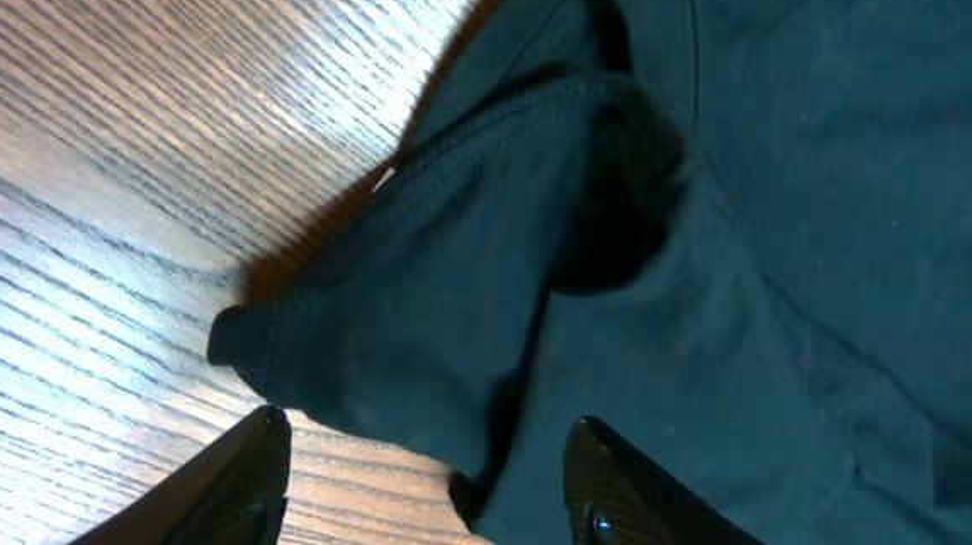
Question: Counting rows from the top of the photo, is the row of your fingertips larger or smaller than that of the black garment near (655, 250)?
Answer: larger

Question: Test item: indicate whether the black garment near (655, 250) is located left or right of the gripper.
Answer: right

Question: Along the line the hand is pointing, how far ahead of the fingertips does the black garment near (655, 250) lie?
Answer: 0.077m

